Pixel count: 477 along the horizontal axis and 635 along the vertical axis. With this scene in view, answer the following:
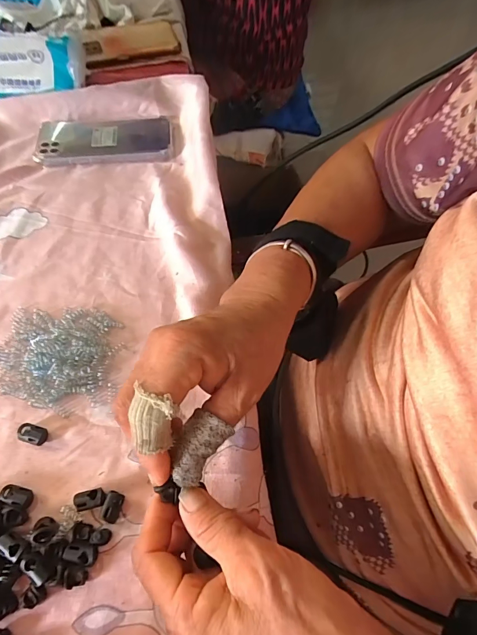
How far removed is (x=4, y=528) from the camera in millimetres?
207

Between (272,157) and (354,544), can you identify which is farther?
(272,157)

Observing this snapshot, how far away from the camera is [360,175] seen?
1.056 feet

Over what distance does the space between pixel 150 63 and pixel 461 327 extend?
621mm

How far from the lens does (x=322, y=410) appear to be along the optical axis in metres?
0.280

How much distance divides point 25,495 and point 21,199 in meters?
0.321

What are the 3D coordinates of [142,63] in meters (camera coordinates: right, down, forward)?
(-0.156, -0.379, 0.611)

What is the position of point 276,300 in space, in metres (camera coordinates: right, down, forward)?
(0.022, -0.008, 0.239)

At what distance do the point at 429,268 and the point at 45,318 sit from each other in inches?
11.67

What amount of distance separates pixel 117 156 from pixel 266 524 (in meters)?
0.433

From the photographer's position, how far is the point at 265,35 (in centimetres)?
84.7

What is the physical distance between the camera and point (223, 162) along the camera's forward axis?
3.140 ft

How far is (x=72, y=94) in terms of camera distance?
19.19 inches

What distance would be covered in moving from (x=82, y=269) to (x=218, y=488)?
242 millimetres

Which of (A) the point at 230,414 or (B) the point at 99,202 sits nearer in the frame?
(A) the point at 230,414

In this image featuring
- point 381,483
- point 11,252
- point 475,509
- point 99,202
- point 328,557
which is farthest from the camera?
point 99,202

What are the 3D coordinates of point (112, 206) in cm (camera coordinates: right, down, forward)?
(-14.1, -11.5, 40.3)

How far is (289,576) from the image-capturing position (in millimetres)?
147

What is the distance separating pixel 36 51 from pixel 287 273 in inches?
18.72

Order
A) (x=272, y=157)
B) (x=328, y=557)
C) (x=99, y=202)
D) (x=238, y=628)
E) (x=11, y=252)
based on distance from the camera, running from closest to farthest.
1. (x=238, y=628)
2. (x=328, y=557)
3. (x=11, y=252)
4. (x=99, y=202)
5. (x=272, y=157)

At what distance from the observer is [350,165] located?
332mm

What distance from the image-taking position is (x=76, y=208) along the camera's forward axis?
0.398 metres

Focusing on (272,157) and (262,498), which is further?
(272,157)
